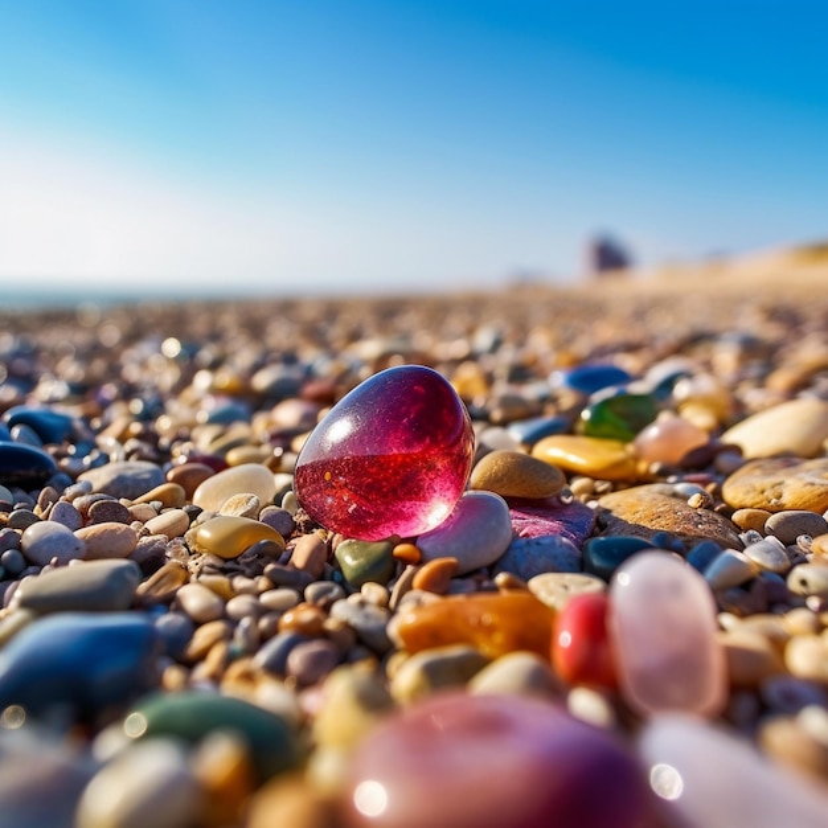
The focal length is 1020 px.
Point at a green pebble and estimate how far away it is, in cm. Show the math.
Pixel: (218, 717)
Edge pixels: (135, 708), (298, 745)
Span in the image = sqrt((298 - 135)^2 + (745 - 708)^2) = 167 px
Physical span ≈ 1.6 cm
Depth = focal length * physical span / span in the image = 1020 * 1.6 / 167 = 9.8 cm
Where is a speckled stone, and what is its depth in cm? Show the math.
Pixel: (663, 517)
Edge pixels: (598, 503), (737, 533)
Span in the image = sqrt((737 - 598)^2 + (533 - 503)^2) = 142 px
Physical span ≈ 2.1 cm
Depth = focal length * physical span / span in the image = 1020 * 2.1 / 142 = 15.1 cm
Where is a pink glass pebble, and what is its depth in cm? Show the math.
Pixel: (388, 456)
Edge pixels: (315, 520), (456, 394)
Span in the image = sqrt((456 - 315)^2 + (520 - 394)^2) = 189 px
Physical span ≈ 2.5 cm
Depth = focal length * physical span / span in the image = 1020 * 2.5 / 189 = 13.5 cm
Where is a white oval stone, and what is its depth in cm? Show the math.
Pixel: (665, 636)
Edge pixels: (642, 552), (687, 712)
Span in the image = sqrt((687 - 642)^2 + (712 - 552)^2) = 166 px
Physical span ≈ 1.6 cm
Depth = focal length * physical span / span in the image = 1020 * 1.6 / 166 = 9.8 cm
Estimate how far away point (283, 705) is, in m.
0.10
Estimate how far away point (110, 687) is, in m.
0.10
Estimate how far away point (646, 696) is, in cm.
10.0
